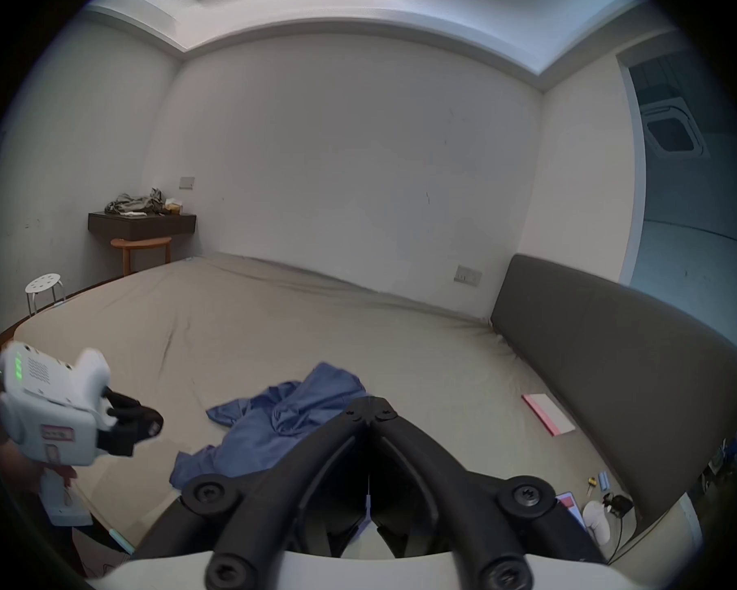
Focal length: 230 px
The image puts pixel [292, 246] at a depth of 142 centimetres.
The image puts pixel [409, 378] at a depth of 66 centimetres.
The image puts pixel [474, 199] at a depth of 126 centimetres.
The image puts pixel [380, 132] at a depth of 119 centimetres.
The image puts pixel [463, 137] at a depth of 116 centimetres.
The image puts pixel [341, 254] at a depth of 141 centimetres.
